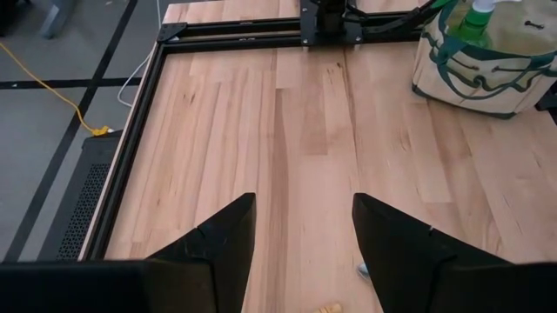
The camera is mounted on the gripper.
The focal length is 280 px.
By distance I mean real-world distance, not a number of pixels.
**Question:** Checking: how far is the point at 174,82 from the point at 509,114?
**Answer:** 24.4in

**Question:** Camera-to-point at 97,31 range?
**Answer:** 82.8in

**Question:** Is the point at 524,183 more remote from the camera than the point at 70,103? Reply YES or NO.
**Answer:** NO

**Question:** Distance of the point at 244,277 from camera < 2in? Reply YES or NO.
**Answer:** NO

